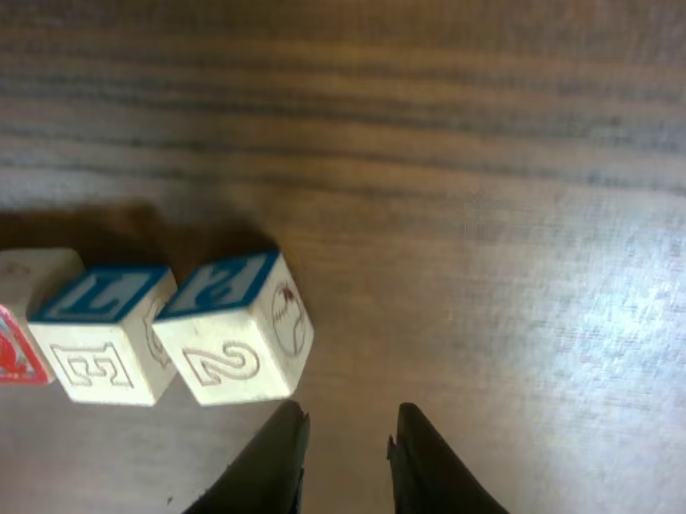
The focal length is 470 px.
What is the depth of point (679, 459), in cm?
15.5
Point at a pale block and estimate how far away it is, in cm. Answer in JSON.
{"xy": [107, 356], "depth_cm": 12.7}
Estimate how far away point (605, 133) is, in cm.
10.7
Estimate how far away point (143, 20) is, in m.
0.11
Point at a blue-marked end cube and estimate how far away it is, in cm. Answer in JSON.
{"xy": [225, 283], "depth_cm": 12.8}
